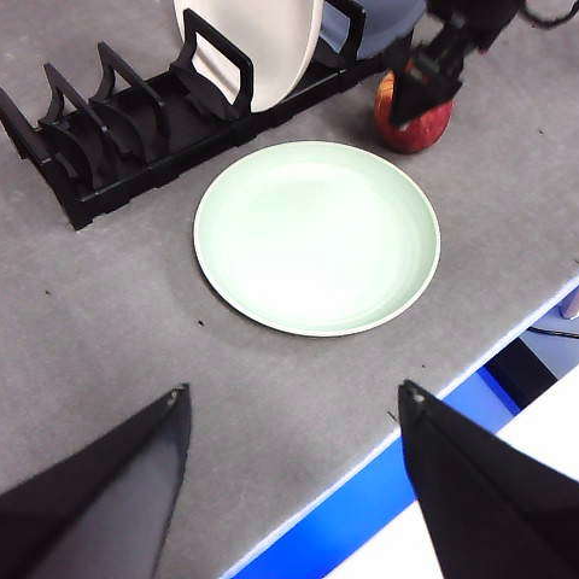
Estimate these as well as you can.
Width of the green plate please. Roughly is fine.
199 mm
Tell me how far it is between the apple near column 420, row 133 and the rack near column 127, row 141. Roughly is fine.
270 mm
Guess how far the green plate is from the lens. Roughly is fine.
470 mm
